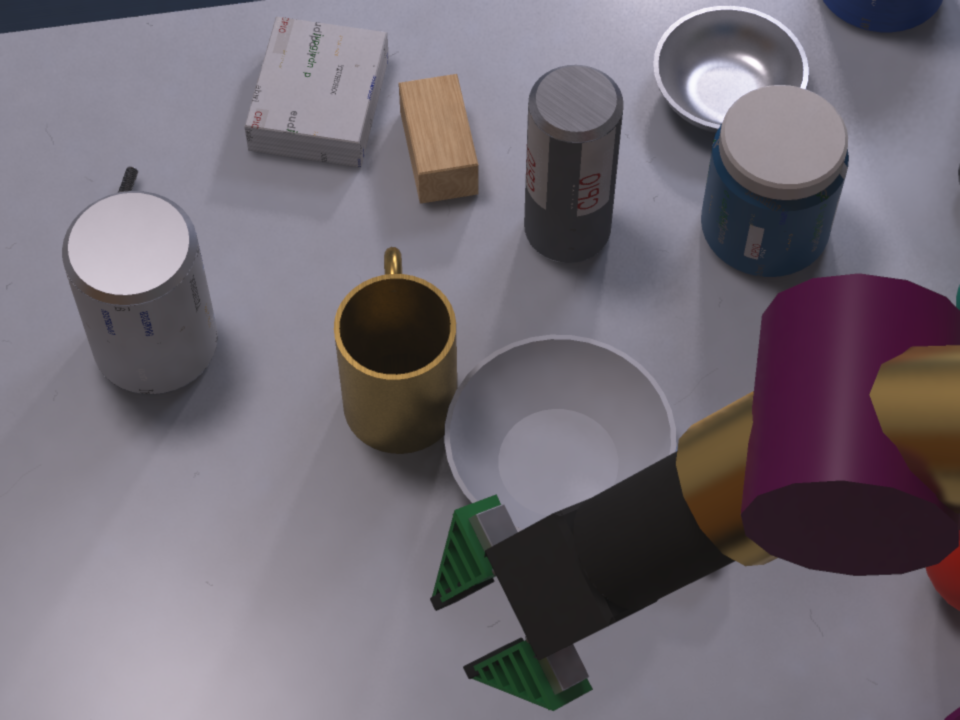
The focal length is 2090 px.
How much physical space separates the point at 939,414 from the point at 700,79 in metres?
0.566

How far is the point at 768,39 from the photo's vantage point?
1326 millimetres

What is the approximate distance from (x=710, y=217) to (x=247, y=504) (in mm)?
322

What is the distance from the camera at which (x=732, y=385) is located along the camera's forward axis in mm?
1222

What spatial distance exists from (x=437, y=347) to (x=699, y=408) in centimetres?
15.7

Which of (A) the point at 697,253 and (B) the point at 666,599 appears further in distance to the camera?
(A) the point at 697,253

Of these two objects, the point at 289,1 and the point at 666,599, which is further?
the point at 289,1

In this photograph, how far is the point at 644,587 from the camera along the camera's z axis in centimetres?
91.2

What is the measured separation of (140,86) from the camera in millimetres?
1328

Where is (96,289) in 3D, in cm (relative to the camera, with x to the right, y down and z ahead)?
(-20.7, -3.8, 112.6)

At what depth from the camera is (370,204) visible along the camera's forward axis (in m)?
1.284

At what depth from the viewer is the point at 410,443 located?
46.86 inches

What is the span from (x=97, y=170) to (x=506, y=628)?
395 mm

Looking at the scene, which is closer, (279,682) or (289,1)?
(279,682)

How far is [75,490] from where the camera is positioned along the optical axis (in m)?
1.189

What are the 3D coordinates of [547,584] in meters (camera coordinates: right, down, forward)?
(0.030, 0.101, 0.937)

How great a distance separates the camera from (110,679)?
3.719ft

